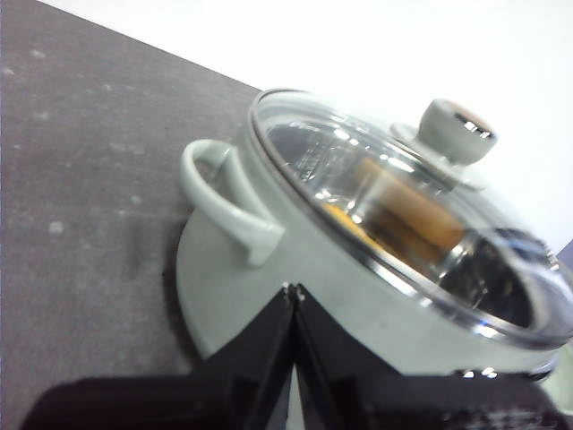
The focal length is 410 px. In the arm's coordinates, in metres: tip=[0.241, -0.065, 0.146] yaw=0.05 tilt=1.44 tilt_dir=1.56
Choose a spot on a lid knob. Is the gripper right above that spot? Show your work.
Lid knob: at (458, 134)
Spot straight below the gripper: below the image
Error right in the image ≈ 0.076 m
Error up in the image ≈ 0.122 m
Image right, in the arm's axes = (cos(yaw), sin(yaw)) = (cos(0.05), sin(0.05)) = (0.999, 0.050)
Image up, in the arm's axes = (-sin(yaw), cos(yaw)) = (-0.050, 0.999)
Move = error right * image right + error up * image up = 0.076 * (0.999, 0.050) + 0.122 * (-0.050, 0.999) = (0.070, 0.126) m
Target = tip + move = (0.241, -0.065) + (0.070, 0.126) = (0.311, 0.061) m
Distance to move = sqrt(0.070^2 + 0.126^2) = 0.144 m
Lined up (within 0.02 m)? 0.144 >= 0.02, so no
